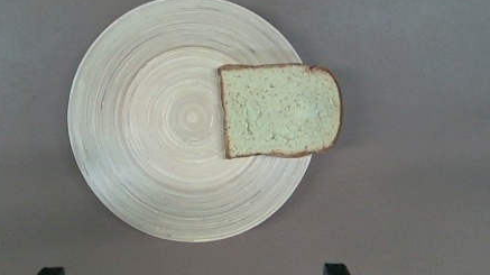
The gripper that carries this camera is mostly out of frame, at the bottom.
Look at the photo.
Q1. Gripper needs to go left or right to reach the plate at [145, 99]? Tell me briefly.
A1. Left, as far as I can tell.

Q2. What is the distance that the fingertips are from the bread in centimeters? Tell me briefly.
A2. Estimated at 36 cm.

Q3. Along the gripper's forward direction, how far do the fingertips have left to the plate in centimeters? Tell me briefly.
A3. Estimated 39 cm.

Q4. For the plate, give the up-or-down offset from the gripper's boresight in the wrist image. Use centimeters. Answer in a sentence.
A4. The plate is 4 cm up.

